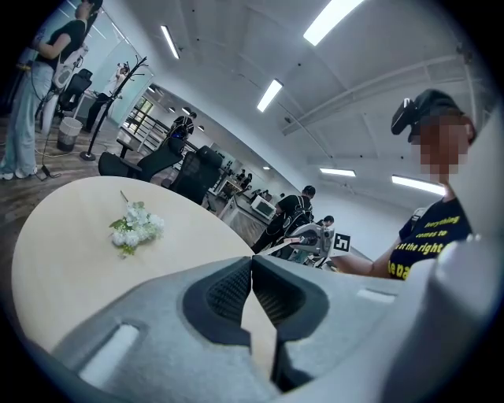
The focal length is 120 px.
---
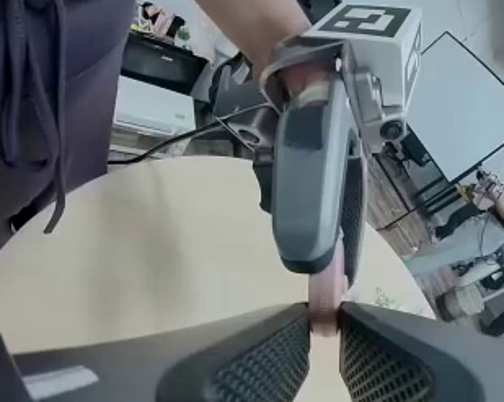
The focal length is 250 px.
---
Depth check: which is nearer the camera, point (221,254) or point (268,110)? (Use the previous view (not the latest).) The closer one is point (221,254).
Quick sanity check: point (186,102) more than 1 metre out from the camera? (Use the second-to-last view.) yes
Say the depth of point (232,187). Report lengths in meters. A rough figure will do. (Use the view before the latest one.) I'd estimate 4.4 metres.
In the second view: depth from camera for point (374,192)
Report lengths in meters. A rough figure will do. About 2.6 metres.
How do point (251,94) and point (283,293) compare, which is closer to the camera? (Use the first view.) The nearer one is point (283,293).
